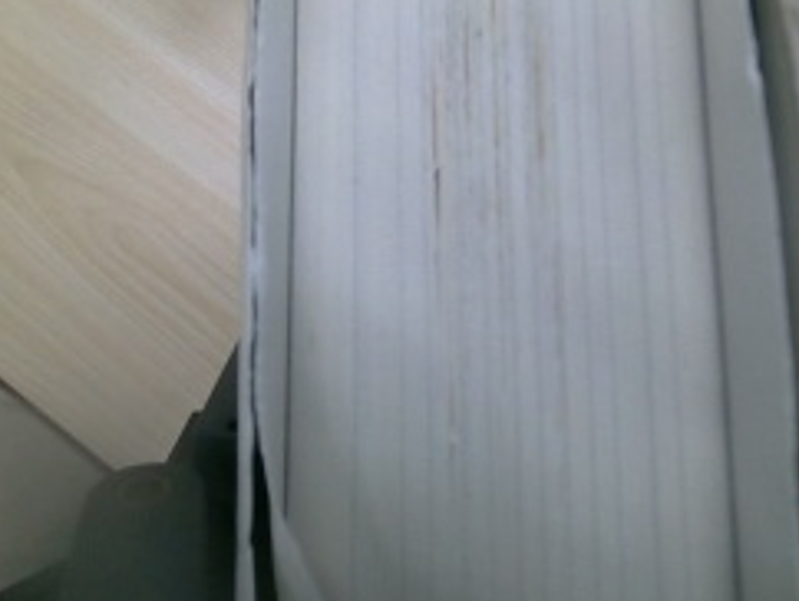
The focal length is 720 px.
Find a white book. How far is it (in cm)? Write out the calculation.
Location: (523, 364)
Endpoints: (249, 326), (790, 326)
Apparent size = 790 - 249 = 541 px
Physical size: about 5.1 cm
Depth = focal length * physical size / apparent size = 720 * 5.1 / 541 = 6.8 cm
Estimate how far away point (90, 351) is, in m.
0.282
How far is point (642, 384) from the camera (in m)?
0.068
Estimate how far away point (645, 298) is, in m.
0.069
